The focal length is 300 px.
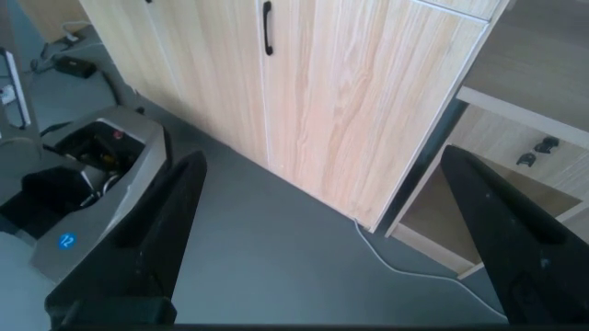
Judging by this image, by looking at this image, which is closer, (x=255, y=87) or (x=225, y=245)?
(x=255, y=87)

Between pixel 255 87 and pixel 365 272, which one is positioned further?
pixel 365 272

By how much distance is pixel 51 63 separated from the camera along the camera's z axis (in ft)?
4.802

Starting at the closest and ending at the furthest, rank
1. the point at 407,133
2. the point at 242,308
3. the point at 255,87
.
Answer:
the point at 407,133
the point at 255,87
the point at 242,308

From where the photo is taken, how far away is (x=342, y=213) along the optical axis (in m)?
1.151

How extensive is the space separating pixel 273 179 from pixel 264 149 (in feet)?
0.692

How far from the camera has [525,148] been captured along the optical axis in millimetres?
561

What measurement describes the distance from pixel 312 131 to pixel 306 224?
1.356ft

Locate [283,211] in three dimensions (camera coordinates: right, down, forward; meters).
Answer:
(-0.054, 0.152, 1.138)

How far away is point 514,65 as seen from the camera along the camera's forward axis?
57.4 centimetres

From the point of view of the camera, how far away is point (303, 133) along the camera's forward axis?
864 mm

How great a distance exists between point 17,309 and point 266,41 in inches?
42.56

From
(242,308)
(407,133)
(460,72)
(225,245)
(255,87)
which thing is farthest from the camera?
(225,245)

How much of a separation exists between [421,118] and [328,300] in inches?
25.31

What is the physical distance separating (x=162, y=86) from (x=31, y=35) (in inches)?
40.98

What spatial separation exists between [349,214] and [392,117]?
0.466 m

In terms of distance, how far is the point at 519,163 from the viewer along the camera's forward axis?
567 mm

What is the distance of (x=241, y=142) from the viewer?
108.4 centimetres

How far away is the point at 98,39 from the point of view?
158.9 centimetres

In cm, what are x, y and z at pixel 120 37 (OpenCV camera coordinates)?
(-62.2, -46.8, 104.3)

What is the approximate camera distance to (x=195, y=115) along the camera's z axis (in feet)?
3.737

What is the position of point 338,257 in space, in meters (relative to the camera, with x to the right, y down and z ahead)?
(0.138, 0.300, 1.052)

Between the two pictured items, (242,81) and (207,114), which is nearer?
(242,81)
